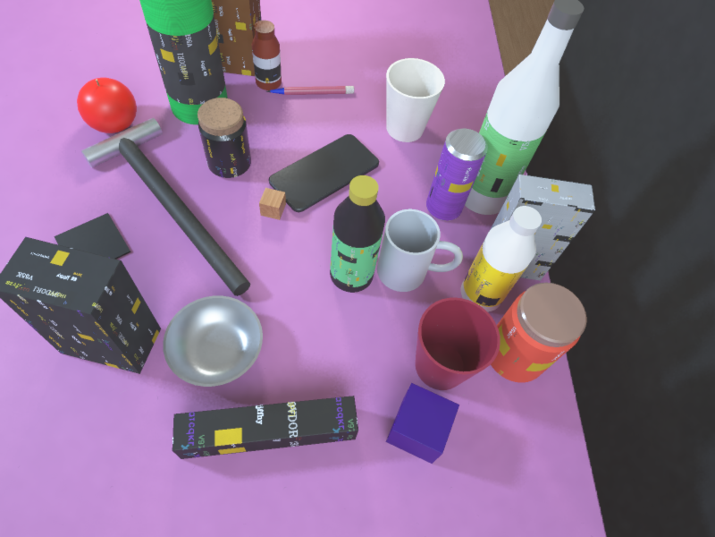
Prompt: What is the distance between the box at (264, 427) and the cup at (409, 109), measured point to point, in centimetres? Round it. Just the number.
Response: 48

Prompt: Who's farther from the camera here, the bottle at (357, 236) or the phone at (323, 172)?
Response: phone

Prompt: How much further away from here is the cup at (409, 109) than the box at (264, 427), in centimetres? Round it. Just the number.
Response: 21

Prompt: How far are point (168, 212) and the bottle at (357, 236) from each other, in centimetres? Round it. Just the number.
Response: 29

Prompt: How far from the camera would you say point (273, 112) is, in centimetres? Round it. Just the number.
Response: 84

